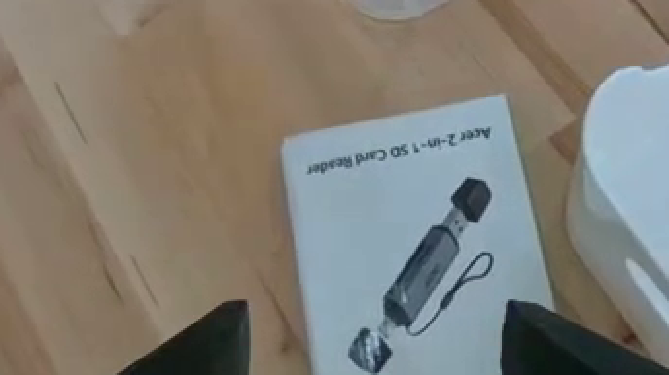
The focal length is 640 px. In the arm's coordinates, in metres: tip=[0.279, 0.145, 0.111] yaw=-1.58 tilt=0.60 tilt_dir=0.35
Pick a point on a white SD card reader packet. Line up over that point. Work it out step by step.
White SD card reader packet: at (419, 274)
Where the gripper would land: (436, 348)
Gap right in the image ≈ -0.005 m
Gap up in the image ≈ 0.025 m
Image right, in the arm's axes = (cos(yaw), sin(yaw)) = (cos(-1.58), sin(-1.58)) = (-0.009, -1.000)
Image up, in the arm's axes = (-sin(yaw), cos(yaw)) = (1.000, -0.009)
Move = gap right · image right + gap up · image up = -0.005 · (-0.009, -1.000) + 0.025 · (1.000, -0.009) = (0.025, 0.005) m
Target = tip + move = (0.279, 0.145) + (0.025, 0.005) = (0.304, 0.150) m
Distance to move = √(0.025² + 0.005²) = 0.025 m
Lined up to begin with (within 0.02 m)? 0.025 ≥ 0.02, so no
